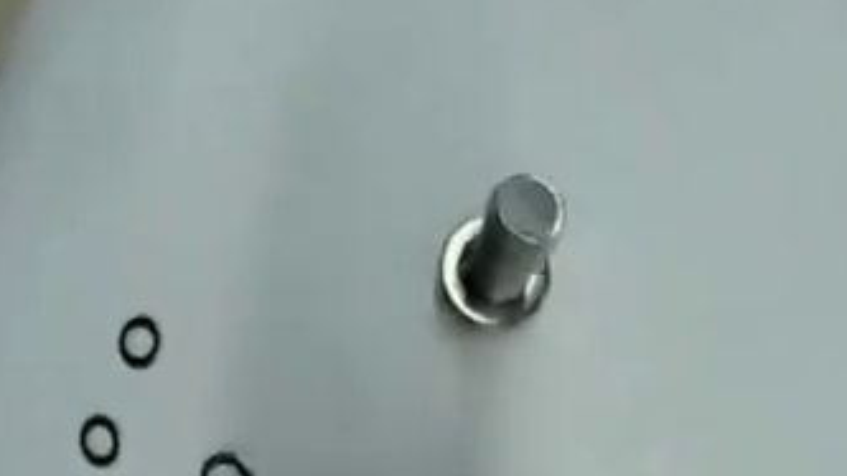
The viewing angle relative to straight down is 22 degrees.
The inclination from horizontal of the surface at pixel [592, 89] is 0 degrees.
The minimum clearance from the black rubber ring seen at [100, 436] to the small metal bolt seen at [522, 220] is 0.132 m.
